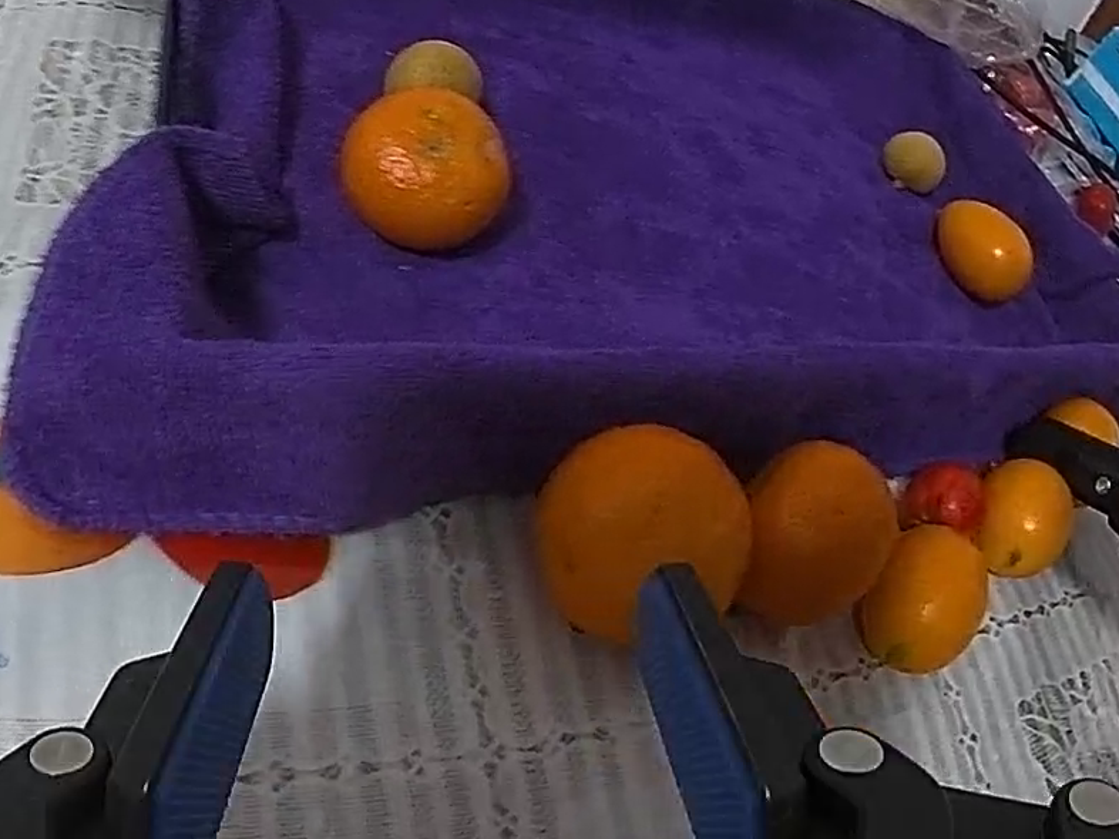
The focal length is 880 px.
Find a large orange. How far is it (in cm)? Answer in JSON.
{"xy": [639, 526], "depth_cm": 15.0}
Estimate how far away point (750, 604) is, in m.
0.172
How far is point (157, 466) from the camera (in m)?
0.155
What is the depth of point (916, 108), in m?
0.342
